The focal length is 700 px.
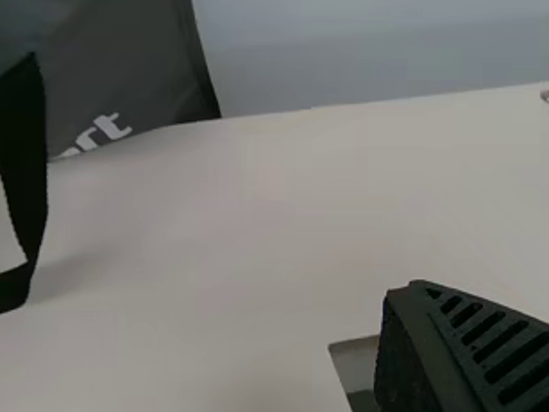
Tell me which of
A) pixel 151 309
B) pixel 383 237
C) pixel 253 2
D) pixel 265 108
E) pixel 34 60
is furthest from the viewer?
pixel 265 108

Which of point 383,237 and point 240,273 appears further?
point 383,237

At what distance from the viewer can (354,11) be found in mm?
740

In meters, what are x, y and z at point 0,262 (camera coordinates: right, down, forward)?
(-0.173, 0.036, 0.424)

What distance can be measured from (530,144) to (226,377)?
309 millimetres

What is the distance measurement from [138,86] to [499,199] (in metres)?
0.27

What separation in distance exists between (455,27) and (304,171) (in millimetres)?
379

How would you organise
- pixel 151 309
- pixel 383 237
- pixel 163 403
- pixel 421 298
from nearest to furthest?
pixel 421 298, pixel 163 403, pixel 151 309, pixel 383 237

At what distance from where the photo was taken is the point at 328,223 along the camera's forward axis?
0.48 meters

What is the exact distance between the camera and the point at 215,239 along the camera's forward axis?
1.506ft

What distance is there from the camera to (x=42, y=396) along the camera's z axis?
373 millimetres

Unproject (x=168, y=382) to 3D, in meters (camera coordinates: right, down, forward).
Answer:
(-0.060, 0.100, 0.389)

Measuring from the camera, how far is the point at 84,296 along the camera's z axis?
1.368 ft

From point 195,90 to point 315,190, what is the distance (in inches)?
4.65

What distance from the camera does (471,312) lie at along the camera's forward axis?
11.2 cm

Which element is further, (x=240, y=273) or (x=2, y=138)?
(x=240, y=273)

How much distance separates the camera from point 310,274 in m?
0.45

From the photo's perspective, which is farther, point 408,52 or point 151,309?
point 408,52

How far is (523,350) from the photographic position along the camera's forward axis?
3.96 inches

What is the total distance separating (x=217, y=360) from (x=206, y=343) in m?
0.01

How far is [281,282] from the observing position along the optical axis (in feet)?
1.46

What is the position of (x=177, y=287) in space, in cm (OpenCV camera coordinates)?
(-6.1, 5.1, 43.0)

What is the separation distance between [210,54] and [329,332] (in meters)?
0.39
